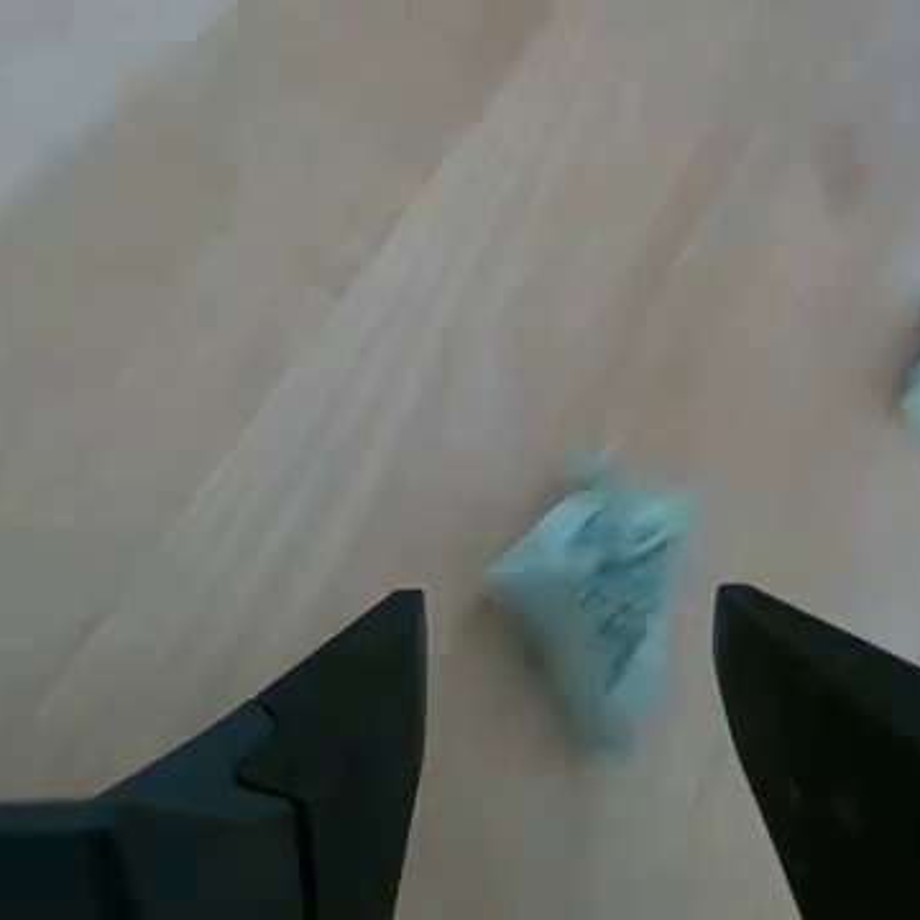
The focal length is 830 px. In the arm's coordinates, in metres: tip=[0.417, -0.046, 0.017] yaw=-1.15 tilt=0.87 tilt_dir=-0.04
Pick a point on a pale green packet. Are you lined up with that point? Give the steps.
Pale green packet: pixel (591, 594)
Where the gripper would land, going straight down: (497, 640)
Error right in the image ≈ 0.013 m
Error up in the image ≈ 0.007 m
Image right, in the arm's axes = (cos(yaw), sin(yaw)) = (cos(-1.15), sin(-1.15)) = (0.408, -0.913)
Image up, in the arm's axes = (-sin(yaw), cos(yaw)) = (0.913, 0.408)
Move = error right · image right + error up · image up = 0.013 · (0.408, -0.913) + 0.007 · (0.913, 0.408) = (0.012, -0.009) m
Target = tip + move = (0.417, -0.046) + (0.012, -0.009) = (0.429, -0.055) m
Length of the move = √(0.012² + (-0.009)²) = 0.015 m
Lined up (within 0.02 m)? 0.015 < 0.02, so yes
